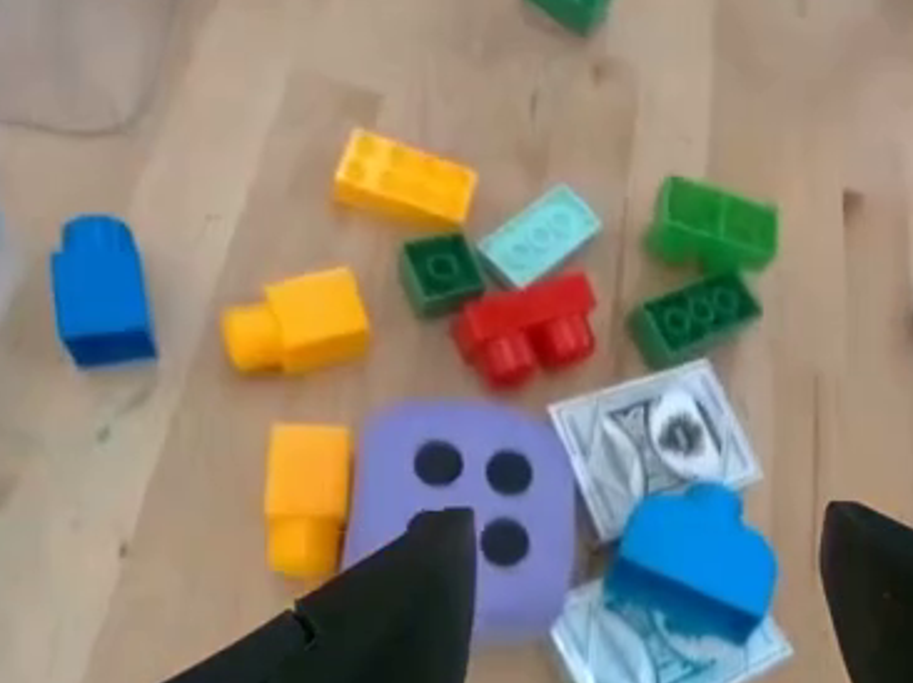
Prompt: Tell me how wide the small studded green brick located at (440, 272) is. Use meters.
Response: 0.036 meters.

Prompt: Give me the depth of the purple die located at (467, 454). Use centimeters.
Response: 28.8 centimeters.

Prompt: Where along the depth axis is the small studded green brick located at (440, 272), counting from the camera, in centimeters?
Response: 38.6 centimeters.

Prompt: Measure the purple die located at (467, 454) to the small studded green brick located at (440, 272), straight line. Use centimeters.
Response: 12.8 centimeters.

